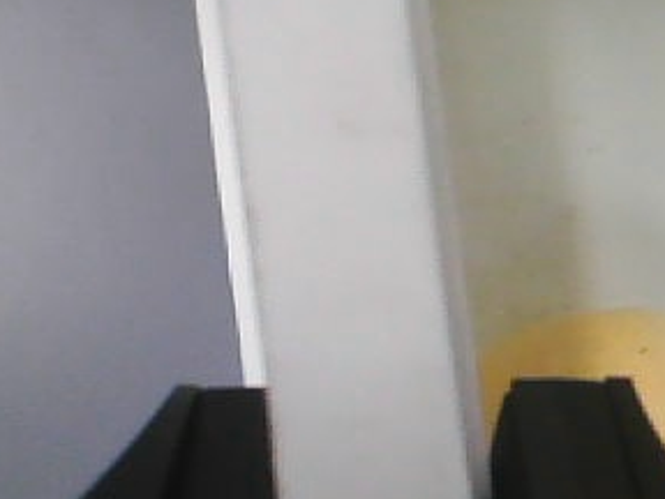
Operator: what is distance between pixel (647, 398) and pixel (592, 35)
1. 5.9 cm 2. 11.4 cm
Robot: 2. 11.4 cm
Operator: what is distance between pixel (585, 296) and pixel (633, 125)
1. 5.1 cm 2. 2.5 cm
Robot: 1. 5.1 cm
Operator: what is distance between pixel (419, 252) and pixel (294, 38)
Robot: 1.8 cm
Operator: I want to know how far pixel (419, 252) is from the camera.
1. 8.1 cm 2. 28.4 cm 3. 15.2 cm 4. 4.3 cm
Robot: 1. 8.1 cm
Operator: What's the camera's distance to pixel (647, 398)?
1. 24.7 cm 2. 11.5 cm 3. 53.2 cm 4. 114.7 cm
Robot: 1. 24.7 cm
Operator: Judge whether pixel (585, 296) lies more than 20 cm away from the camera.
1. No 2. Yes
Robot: 2. Yes
